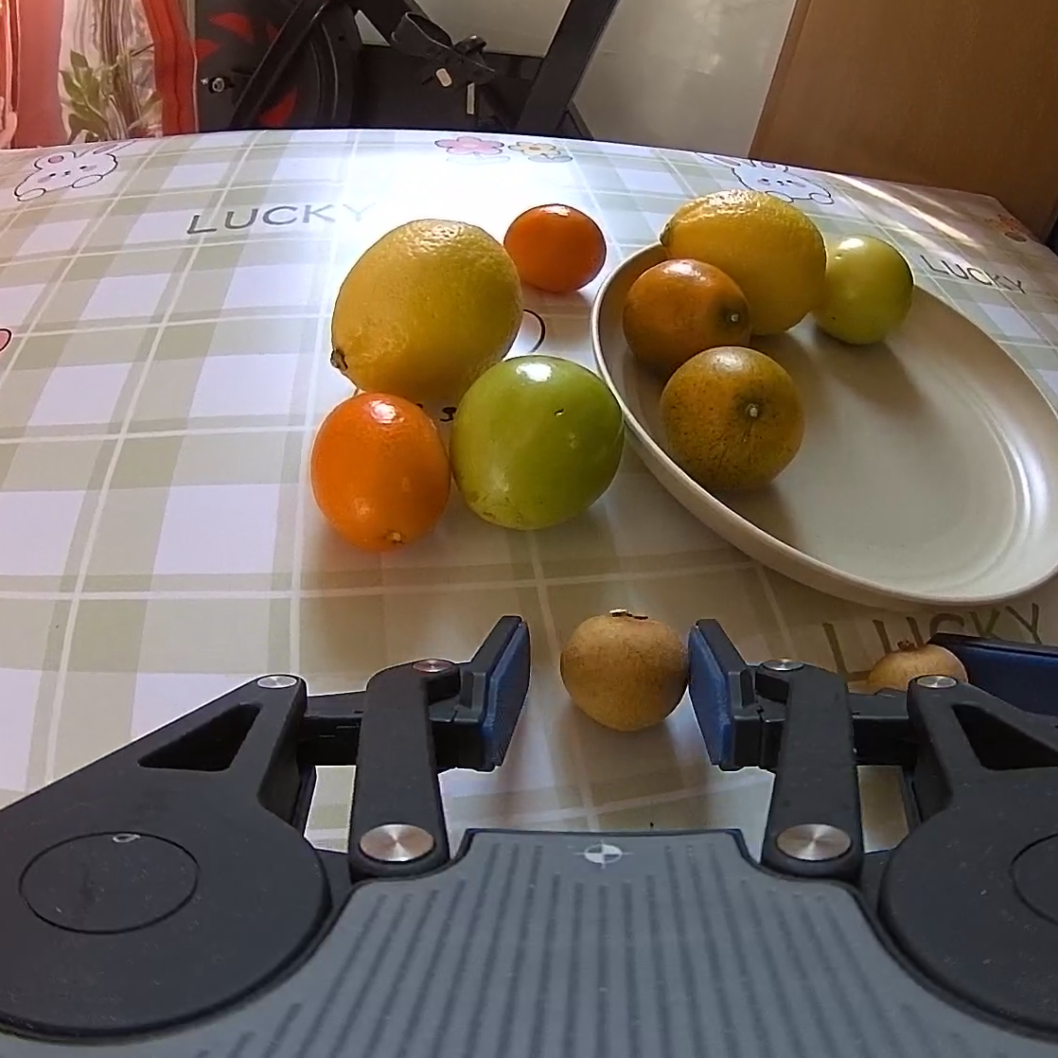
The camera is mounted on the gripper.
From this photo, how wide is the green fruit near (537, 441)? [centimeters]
4.4 centimeters

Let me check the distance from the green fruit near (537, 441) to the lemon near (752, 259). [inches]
4.6 inches

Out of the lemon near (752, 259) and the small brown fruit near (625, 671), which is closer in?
The small brown fruit

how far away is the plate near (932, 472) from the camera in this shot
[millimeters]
240 millimeters

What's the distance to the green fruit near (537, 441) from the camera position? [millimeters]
170 millimeters

